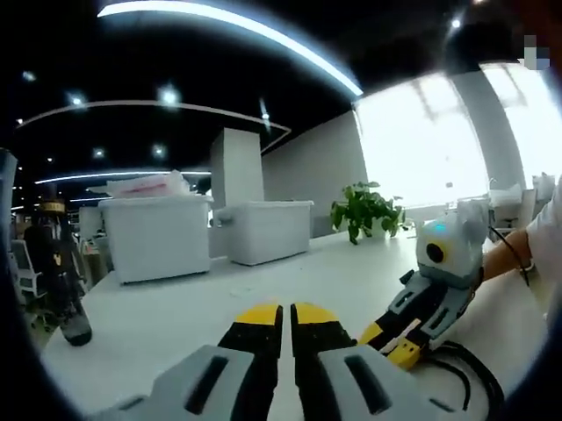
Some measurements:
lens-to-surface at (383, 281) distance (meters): 0.4
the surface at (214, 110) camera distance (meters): 2.3
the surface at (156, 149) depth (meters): 3.2
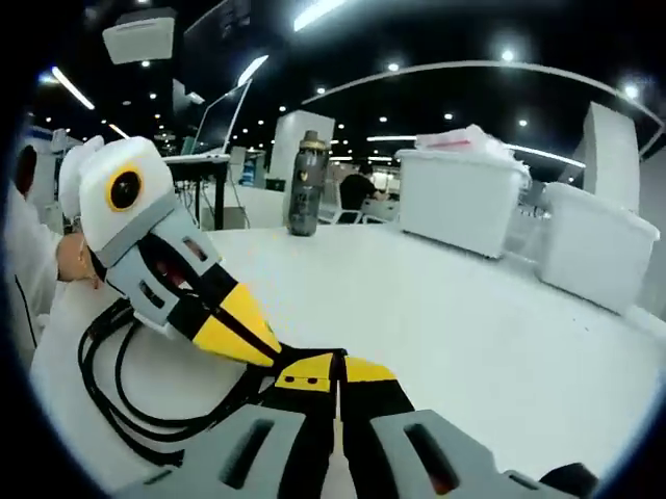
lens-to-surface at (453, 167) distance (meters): 0.5
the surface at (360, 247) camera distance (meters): 0.5
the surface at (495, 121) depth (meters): 2.9
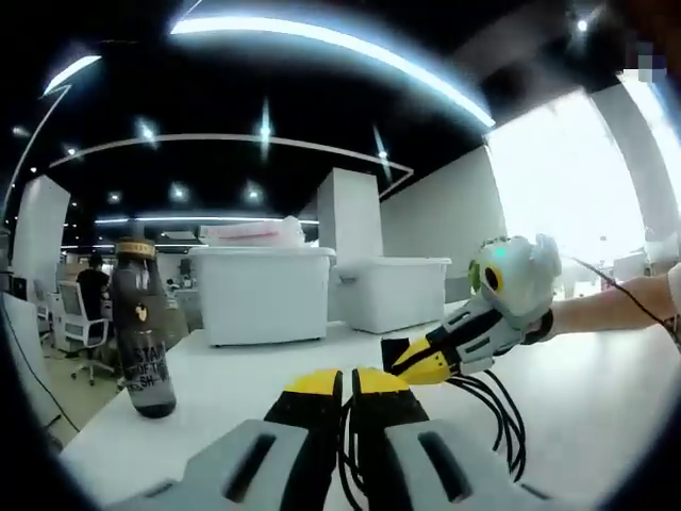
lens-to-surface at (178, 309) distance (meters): 1.1
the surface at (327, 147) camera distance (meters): 2.6
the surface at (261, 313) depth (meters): 0.6
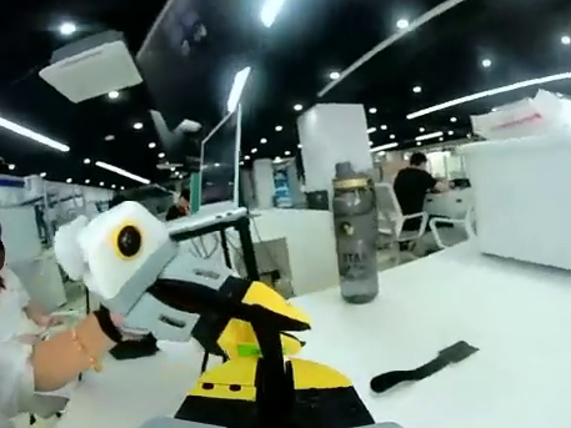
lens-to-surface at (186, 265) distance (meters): 0.2
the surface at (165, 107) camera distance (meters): 0.8
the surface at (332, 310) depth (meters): 0.4
